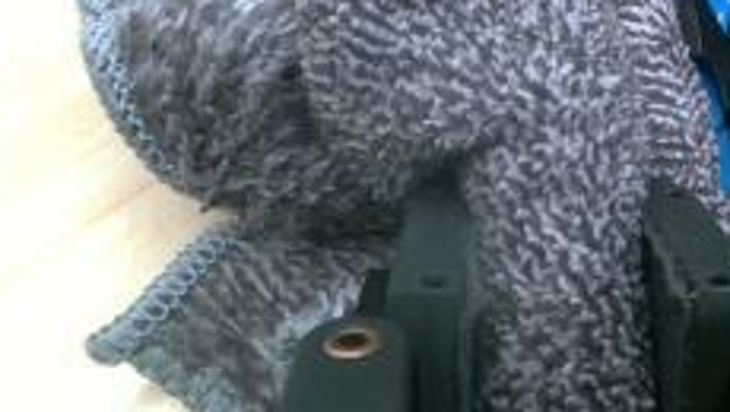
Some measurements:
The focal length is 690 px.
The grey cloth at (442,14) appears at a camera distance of 8.0 centimeters.
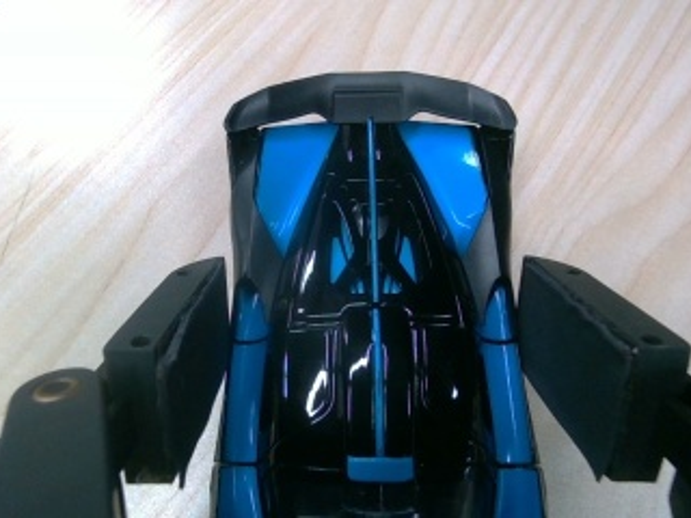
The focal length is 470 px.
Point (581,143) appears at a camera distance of 14.7 centimeters.
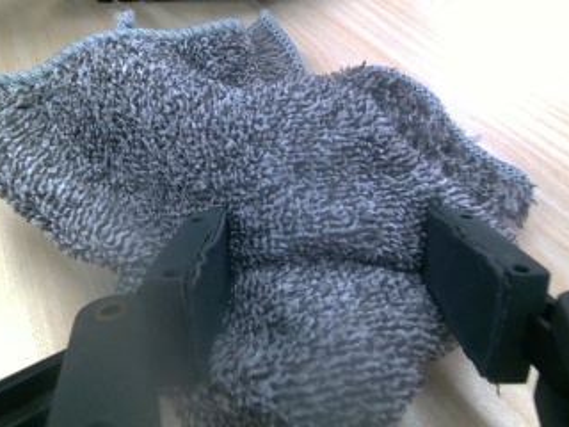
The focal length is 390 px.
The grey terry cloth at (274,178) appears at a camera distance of 10.0 centimeters.
